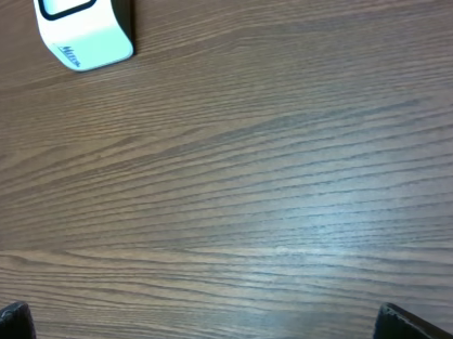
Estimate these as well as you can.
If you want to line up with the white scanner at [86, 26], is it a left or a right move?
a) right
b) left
b
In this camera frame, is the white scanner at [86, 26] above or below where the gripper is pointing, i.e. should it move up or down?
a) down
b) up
b
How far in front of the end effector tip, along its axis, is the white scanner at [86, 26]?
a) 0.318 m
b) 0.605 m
a
